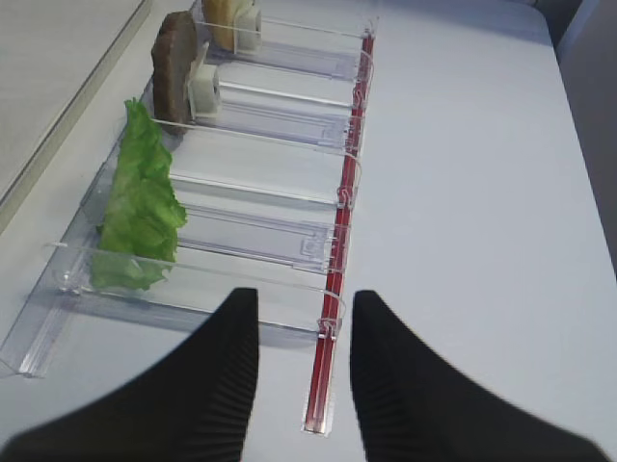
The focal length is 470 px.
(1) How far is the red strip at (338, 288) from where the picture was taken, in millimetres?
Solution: 318 millimetres or so.
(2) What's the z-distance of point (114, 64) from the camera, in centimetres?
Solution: Roughly 43.9 centimetres from the viewpoint.
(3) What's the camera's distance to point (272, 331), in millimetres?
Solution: Point (272, 331) sits about 297 millimetres away.
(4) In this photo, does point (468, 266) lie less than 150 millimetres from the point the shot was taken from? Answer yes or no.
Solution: No
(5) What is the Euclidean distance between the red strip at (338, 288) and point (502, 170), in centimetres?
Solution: Just about 18.6 centimetres.
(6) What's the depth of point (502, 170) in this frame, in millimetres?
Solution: The camera is 399 millimetres from point (502, 170).
